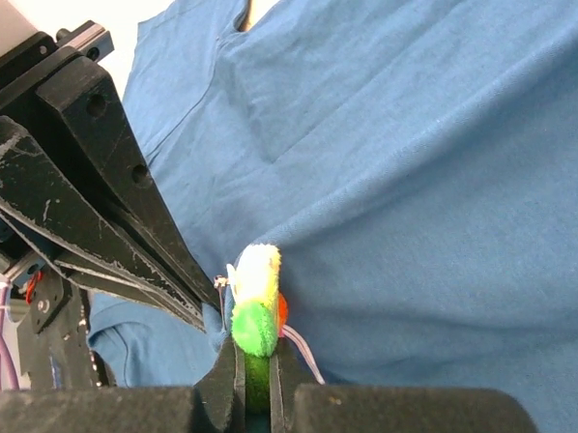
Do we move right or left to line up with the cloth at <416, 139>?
The answer is right.

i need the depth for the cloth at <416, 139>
Around 20.0cm.

